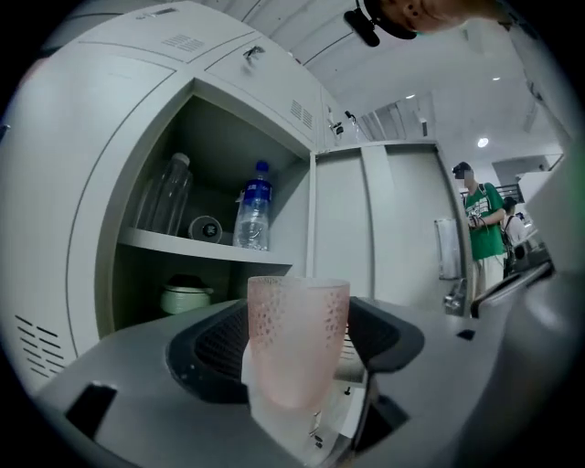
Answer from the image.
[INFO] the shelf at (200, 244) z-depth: 6 inches
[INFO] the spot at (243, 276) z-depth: 16 inches
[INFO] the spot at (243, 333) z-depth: 3 inches
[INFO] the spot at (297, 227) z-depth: 11 inches
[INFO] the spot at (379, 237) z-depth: 7 inches
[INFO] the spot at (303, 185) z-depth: 11 inches
